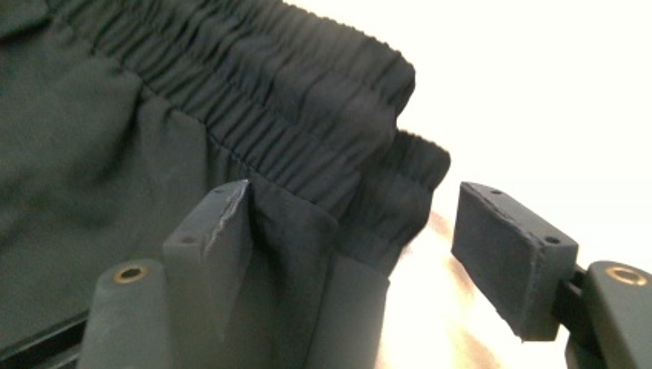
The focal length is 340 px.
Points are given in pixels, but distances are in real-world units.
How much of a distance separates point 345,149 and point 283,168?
0.024 meters

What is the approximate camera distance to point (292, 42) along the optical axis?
0.465 ft

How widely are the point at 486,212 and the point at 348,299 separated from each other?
0.044m

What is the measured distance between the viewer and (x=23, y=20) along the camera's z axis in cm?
17.1

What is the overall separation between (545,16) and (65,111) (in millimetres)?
241

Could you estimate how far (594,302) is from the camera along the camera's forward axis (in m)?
0.064

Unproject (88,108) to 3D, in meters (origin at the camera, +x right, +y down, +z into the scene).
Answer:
(-0.115, -0.037, 0.161)

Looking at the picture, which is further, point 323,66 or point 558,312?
point 323,66

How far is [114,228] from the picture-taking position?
0.446 ft

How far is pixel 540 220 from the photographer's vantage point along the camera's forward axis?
79 millimetres

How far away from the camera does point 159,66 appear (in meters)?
0.162

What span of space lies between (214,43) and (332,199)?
3.79 inches

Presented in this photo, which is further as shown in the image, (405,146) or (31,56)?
(31,56)

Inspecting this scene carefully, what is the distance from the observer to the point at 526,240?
75 millimetres

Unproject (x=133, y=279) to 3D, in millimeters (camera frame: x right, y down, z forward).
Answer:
(-38, 19, 65)

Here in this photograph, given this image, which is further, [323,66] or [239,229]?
[323,66]

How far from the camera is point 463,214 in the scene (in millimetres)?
99

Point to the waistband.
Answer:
[308,99]
